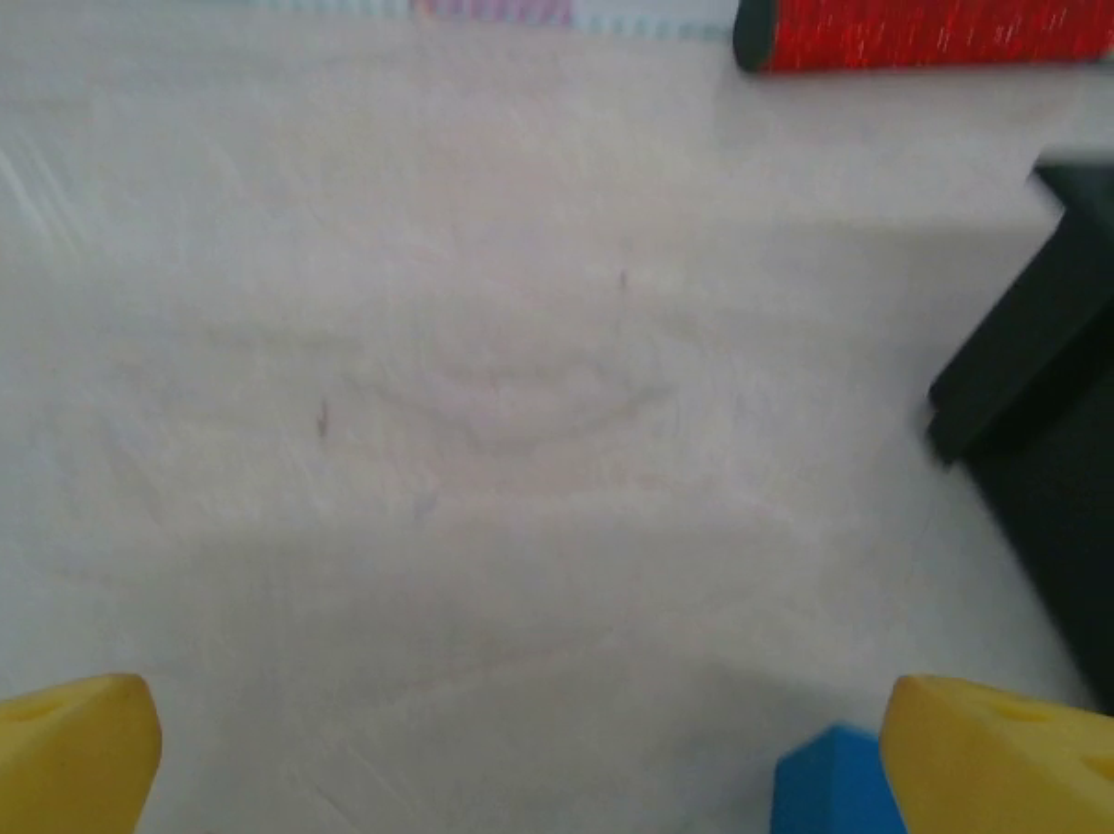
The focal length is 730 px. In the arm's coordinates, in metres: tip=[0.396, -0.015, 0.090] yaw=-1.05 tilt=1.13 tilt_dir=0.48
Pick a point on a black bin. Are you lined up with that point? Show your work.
Black bin: pixel (1041, 387)
Spot straight below the gripper: (493, 831)
Offset right in the image ≈ 0.131 m
Offset up in the image ≈ 0.089 m
Image right, in the arm's axes = (cos(yaw), sin(yaw)) = (cos(-1.05), sin(-1.05)) = (0.498, -0.867)
Image up, in the arm's axes = (-sin(yaw), cos(yaw)) = (0.867, 0.498)
Move = offset right * image right + offset up * image up = 0.131 * (0.498, -0.867) + 0.089 * (0.867, 0.498) = (0.142, -0.069) m
Target = tip + move = (0.396, -0.015) + (0.142, -0.069) = (0.538, -0.084) m
Distance to move = sqrt(0.142^2 + (-0.069)^2) = 0.158 m
Lined up (within 0.02 m)? 0.158 >= 0.02, so no
